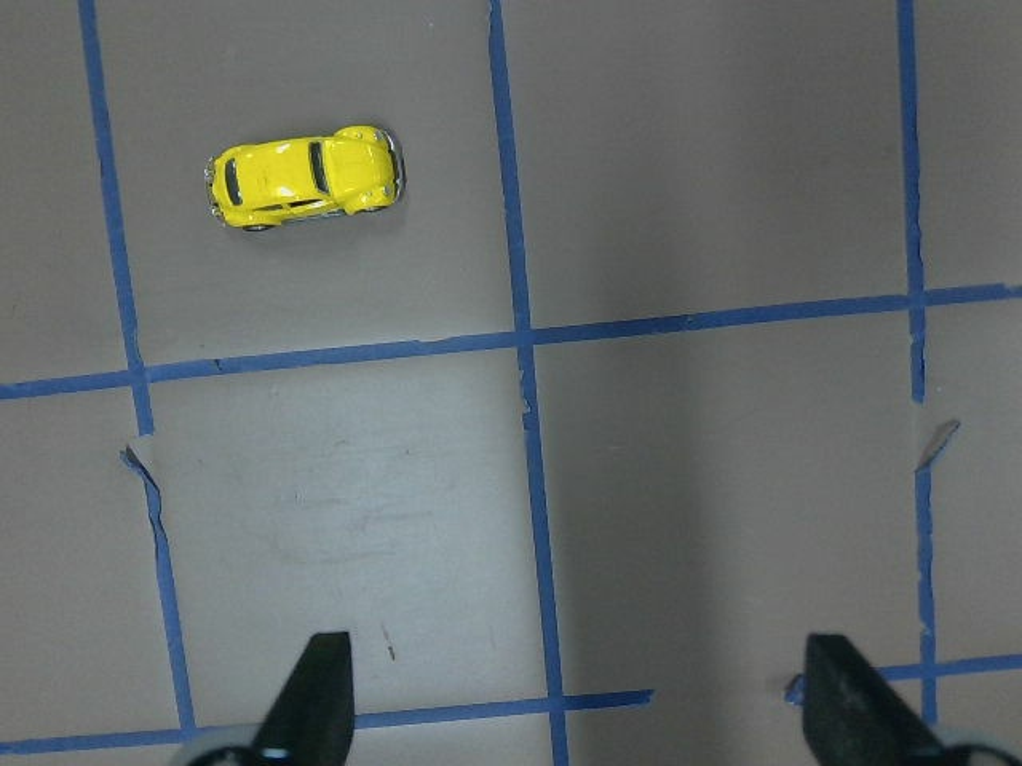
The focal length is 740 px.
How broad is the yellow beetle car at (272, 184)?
2 inches

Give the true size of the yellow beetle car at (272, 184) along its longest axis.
4 inches

